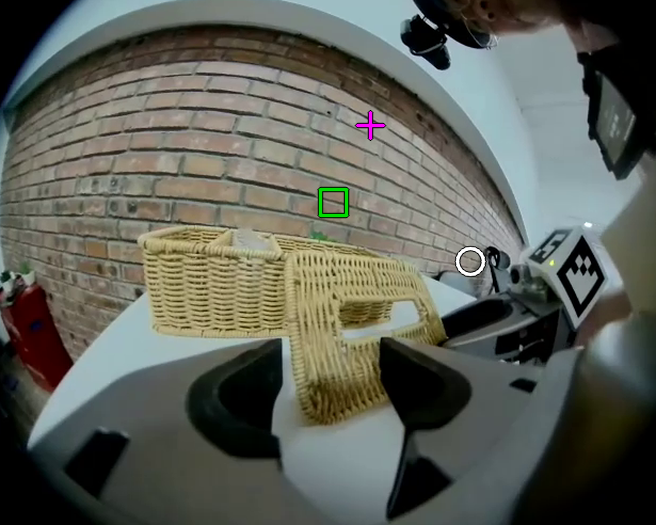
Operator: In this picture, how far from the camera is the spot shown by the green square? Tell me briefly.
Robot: It's 43.0 cm away.
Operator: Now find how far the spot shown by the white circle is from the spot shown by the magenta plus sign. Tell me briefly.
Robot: Looks like 99.0 cm.
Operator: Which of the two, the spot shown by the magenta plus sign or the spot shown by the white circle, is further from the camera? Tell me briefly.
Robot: The spot shown by the white circle is the farther one.
